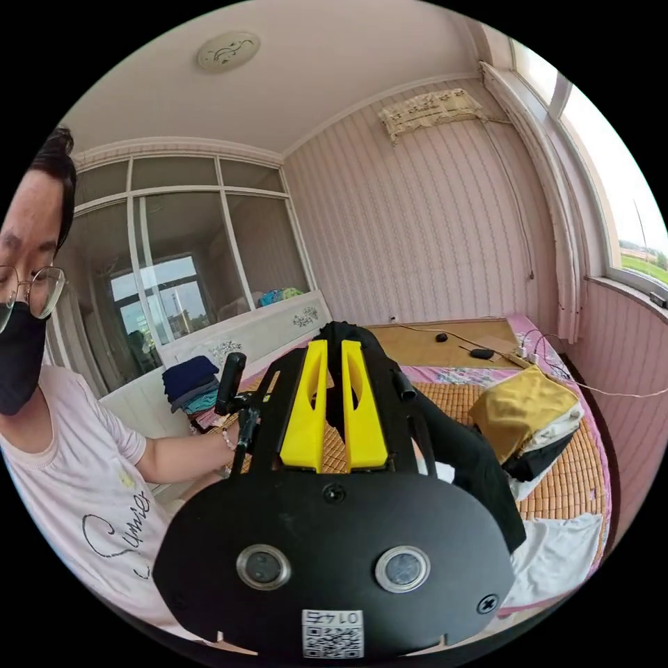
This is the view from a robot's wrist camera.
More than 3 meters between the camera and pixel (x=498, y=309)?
no
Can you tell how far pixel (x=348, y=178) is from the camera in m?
1.69 meters
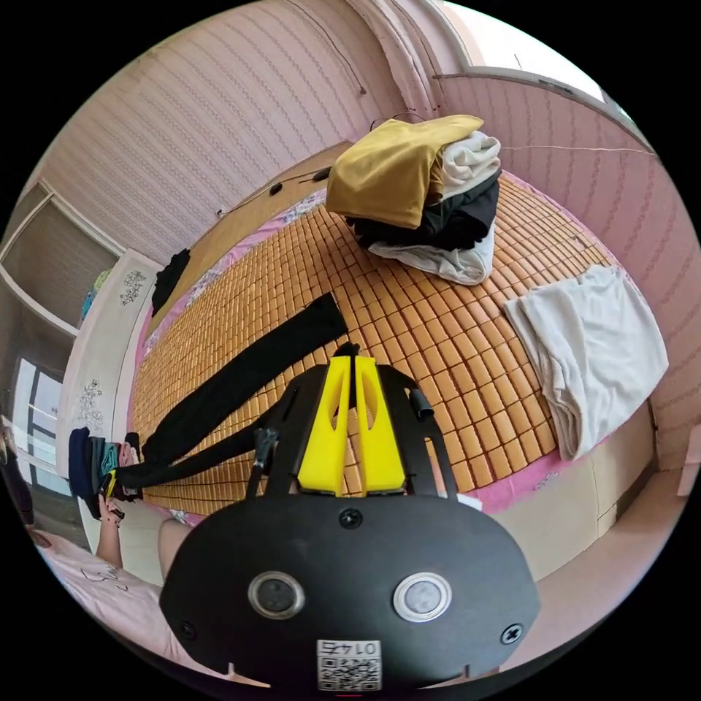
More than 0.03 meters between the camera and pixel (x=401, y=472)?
yes
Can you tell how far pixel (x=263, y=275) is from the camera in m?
0.55 meters
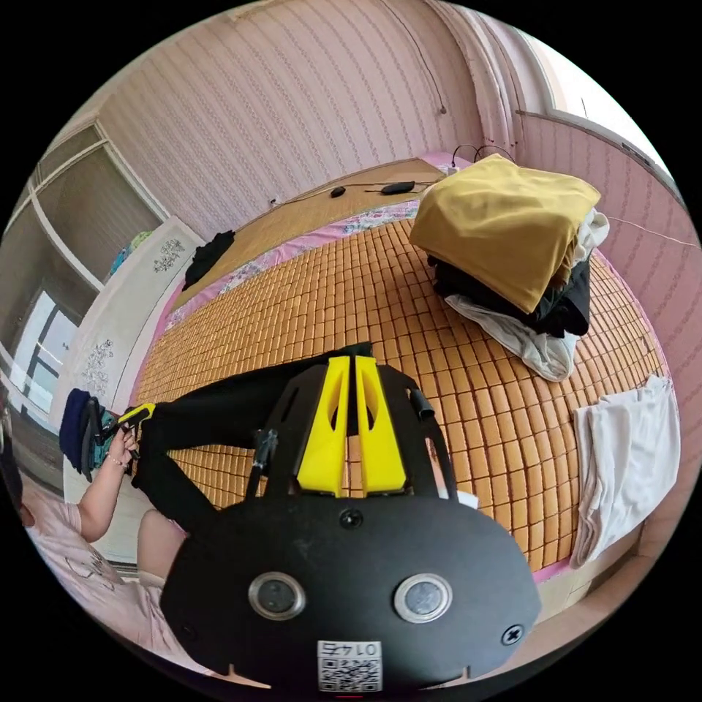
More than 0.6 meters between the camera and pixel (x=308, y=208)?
yes
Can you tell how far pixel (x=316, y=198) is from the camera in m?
1.01 meters
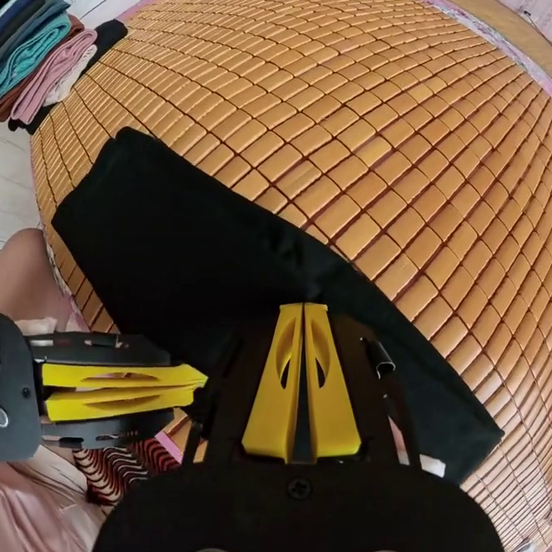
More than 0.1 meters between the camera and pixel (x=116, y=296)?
yes
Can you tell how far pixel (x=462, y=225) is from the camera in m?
0.19 meters
